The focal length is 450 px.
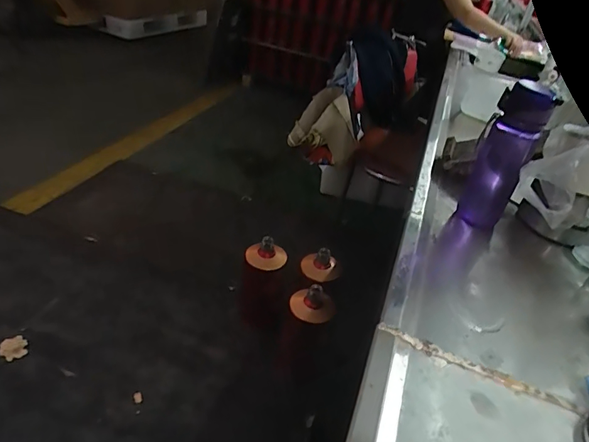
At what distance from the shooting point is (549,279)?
2.309 ft

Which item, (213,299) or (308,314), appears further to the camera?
(213,299)

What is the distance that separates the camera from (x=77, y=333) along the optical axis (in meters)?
0.856

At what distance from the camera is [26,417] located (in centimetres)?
73.2

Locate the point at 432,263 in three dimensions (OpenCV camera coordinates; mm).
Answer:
(204, 62, 657)

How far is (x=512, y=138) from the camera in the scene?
66.6 centimetres

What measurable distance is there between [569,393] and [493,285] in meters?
0.185

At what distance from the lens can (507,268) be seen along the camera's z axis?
2.291 feet

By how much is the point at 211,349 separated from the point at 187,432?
0.529 ft

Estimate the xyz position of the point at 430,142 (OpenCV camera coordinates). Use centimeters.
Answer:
(31.7, -18.2, 104.0)

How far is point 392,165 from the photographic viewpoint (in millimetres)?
1755

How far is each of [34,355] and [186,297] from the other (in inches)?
11.65

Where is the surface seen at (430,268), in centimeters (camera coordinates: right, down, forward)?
(19.6, 6.9, 64.4)

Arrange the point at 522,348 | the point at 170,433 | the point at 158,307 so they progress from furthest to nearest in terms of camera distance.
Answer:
the point at 158,307 > the point at 170,433 > the point at 522,348

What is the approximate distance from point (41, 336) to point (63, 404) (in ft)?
0.526

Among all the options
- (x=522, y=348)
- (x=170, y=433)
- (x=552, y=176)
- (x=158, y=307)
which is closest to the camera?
(x=522, y=348)

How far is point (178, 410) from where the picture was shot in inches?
30.33

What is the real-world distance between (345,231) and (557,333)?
119.7cm

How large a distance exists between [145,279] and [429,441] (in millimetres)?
724

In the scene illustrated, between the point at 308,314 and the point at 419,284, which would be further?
the point at 308,314

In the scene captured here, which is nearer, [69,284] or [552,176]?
[552,176]

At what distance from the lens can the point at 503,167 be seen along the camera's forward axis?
0.688m

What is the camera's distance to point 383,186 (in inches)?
75.86
